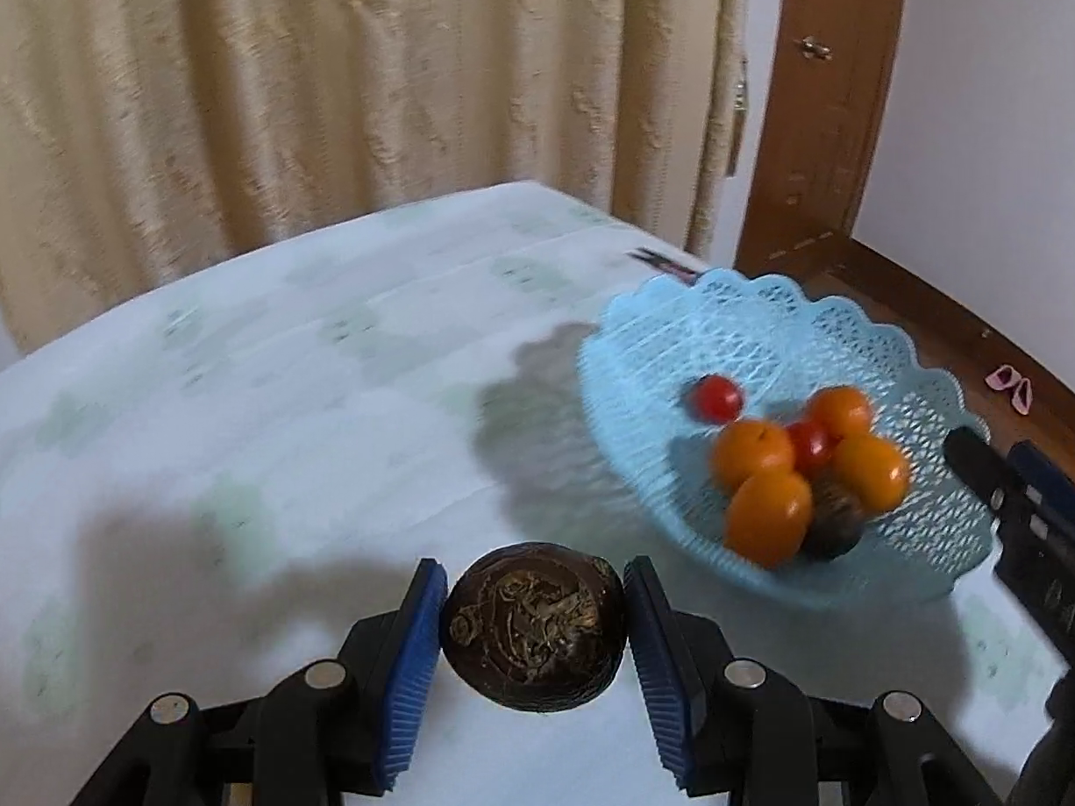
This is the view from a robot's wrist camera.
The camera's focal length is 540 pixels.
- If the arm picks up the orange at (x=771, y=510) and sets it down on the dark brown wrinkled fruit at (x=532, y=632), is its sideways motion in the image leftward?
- yes
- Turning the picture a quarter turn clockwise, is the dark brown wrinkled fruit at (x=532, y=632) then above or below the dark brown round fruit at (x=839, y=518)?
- above
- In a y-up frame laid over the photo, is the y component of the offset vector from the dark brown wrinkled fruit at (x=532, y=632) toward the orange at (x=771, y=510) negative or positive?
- positive
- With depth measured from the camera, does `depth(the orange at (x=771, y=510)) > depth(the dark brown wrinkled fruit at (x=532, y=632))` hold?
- yes
